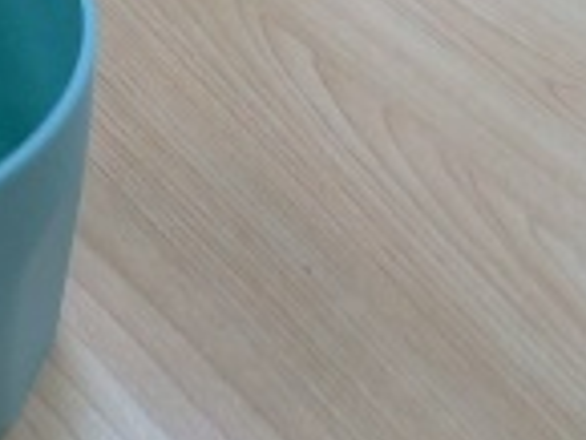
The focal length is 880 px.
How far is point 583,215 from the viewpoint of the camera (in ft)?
0.901

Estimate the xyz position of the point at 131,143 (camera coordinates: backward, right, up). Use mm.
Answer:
(-258, -48, 23)

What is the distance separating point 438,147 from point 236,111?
2.39 inches

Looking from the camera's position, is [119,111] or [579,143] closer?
[119,111]

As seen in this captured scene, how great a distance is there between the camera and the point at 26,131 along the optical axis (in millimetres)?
182

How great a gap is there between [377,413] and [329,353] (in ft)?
0.063

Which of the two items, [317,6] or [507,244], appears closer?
[507,244]

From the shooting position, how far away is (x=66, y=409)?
0.203m

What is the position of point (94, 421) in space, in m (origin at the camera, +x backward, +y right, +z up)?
(-0.203, -0.047, -0.048)

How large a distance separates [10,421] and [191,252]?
70mm

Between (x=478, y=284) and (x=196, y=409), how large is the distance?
0.087 metres

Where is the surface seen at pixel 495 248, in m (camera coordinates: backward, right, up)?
(-0.261, 0.054, -0.009)

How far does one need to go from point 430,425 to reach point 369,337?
0.027 meters

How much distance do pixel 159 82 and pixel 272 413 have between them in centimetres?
11.4

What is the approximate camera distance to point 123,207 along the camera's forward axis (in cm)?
24.3

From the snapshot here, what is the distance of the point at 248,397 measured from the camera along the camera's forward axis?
0.708 ft

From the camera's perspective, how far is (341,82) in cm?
29.0

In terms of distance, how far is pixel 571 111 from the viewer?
0.988ft

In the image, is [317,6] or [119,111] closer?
[119,111]

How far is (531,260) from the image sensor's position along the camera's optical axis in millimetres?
261

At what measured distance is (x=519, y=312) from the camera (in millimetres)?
249
